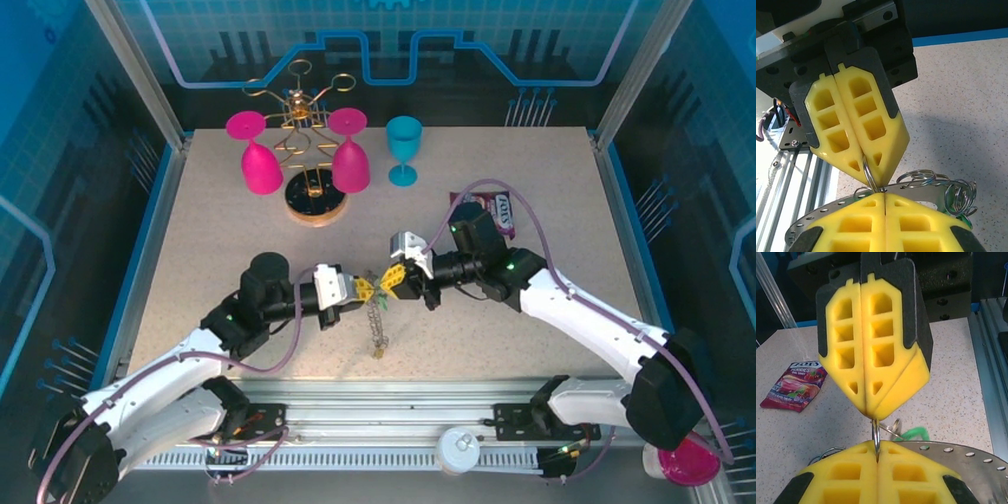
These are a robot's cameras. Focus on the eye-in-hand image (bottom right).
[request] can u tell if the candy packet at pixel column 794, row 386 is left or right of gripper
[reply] left
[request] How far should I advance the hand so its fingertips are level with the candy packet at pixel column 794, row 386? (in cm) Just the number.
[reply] 33.1
